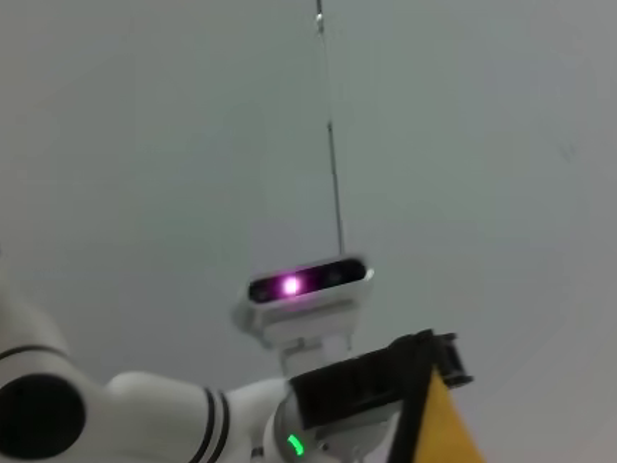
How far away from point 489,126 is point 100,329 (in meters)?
0.42

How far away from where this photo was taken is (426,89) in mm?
835

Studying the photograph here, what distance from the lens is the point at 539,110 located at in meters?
0.85

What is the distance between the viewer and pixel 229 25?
0.81 m

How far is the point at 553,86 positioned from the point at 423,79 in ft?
0.42

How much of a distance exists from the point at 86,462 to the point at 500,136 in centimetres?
50.5

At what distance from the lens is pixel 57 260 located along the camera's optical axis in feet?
2.68

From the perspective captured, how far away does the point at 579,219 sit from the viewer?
2.845ft

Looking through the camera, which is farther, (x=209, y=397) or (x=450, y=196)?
(x=450, y=196)

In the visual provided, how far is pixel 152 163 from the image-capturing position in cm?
81.6

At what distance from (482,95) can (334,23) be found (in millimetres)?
160

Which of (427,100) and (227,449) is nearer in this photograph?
(227,449)

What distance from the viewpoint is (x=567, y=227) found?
86.7 centimetres

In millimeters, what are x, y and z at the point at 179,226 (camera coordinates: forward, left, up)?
(827, 124, 5)

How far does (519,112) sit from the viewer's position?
847 mm

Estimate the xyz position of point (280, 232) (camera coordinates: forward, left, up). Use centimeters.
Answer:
(83.9, 2.7, -0.1)

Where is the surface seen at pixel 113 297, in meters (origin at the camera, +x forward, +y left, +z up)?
(0.828, 0.186, -0.063)

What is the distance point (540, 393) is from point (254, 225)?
13.28 inches

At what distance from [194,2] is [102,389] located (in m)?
0.40

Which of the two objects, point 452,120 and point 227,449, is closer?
point 227,449

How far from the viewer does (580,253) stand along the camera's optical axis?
0.87 m
